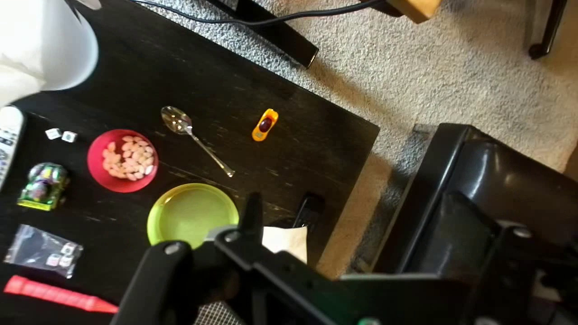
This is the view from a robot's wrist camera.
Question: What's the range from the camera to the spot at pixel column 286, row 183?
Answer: The spot at pixel column 286, row 183 sits about 75.9cm away.

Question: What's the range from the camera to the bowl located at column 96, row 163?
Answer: The bowl located at column 96, row 163 sits about 64.5cm away.

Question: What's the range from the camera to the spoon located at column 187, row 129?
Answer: The spoon located at column 187, row 129 sits about 67.2cm away.

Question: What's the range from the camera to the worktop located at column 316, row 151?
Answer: The worktop located at column 316, row 151 sits about 76.1cm away.

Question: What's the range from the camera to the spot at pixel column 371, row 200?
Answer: The spot at pixel column 371, row 200 sits about 128.4cm away.

